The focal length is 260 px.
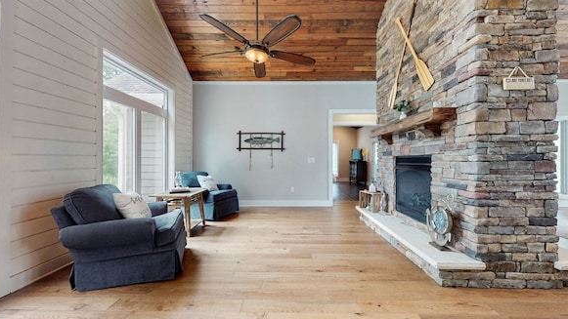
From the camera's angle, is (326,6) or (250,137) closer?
(326,6)

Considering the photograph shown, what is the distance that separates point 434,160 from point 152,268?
10.4 feet

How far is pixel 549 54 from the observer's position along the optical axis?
2.28 meters

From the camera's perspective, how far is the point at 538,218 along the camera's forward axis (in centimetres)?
227

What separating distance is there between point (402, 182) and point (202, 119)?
4710 millimetres

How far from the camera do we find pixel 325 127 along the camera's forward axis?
6.28 m

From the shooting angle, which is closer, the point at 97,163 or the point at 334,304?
the point at 334,304

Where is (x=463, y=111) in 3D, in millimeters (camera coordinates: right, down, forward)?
(1734, -461, 2452)

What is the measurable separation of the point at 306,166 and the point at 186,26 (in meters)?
3.93

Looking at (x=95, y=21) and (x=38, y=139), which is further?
(x=95, y=21)

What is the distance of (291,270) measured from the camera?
2677mm

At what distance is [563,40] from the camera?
4.87 metres

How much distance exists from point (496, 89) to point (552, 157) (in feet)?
2.59

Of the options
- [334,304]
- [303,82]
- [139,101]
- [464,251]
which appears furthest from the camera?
[303,82]

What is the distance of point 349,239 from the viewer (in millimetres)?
3688

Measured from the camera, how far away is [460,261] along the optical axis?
2.29 m

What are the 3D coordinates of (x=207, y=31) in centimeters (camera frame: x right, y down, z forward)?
(-152, -256, 514)

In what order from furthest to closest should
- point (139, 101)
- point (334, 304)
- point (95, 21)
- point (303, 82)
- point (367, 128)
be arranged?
point (367, 128) → point (303, 82) → point (139, 101) → point (95, 21) → point (334, 304)

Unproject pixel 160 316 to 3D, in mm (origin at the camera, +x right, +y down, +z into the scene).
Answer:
(-909, 1164, 1908)

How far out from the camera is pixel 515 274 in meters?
2.29

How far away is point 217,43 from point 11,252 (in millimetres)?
4571

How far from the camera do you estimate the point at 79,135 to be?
296 centimetres

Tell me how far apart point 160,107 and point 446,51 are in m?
4.78
